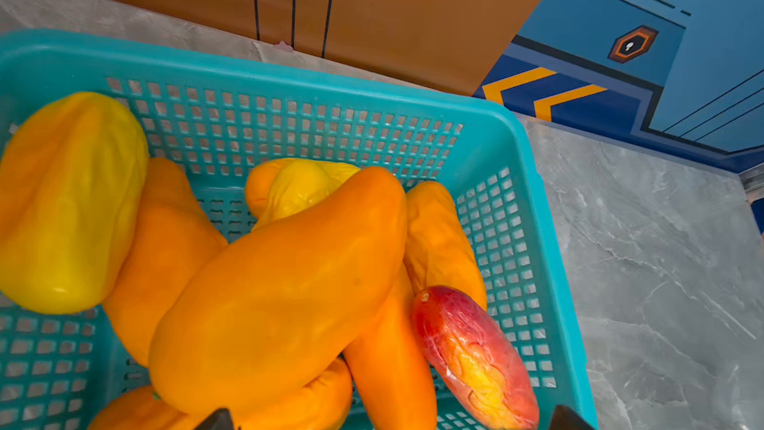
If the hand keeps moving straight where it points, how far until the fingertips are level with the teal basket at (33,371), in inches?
2.6 inches
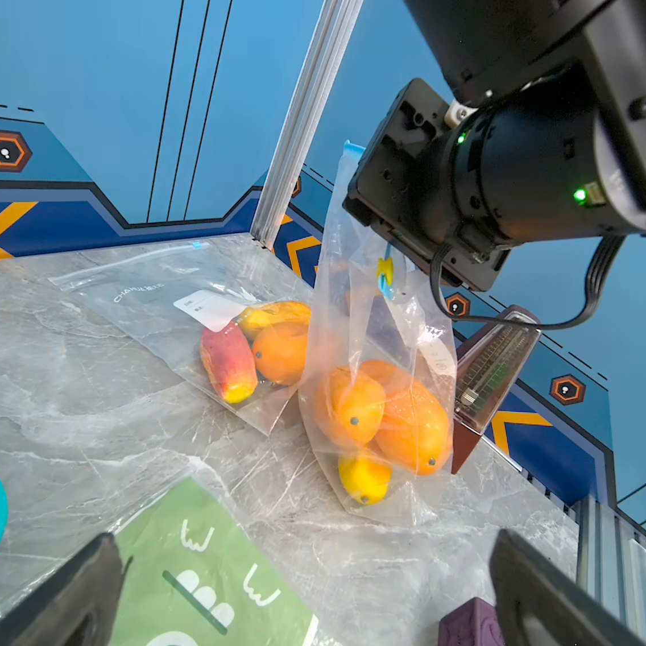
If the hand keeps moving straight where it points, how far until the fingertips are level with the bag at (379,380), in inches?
9.1 inches
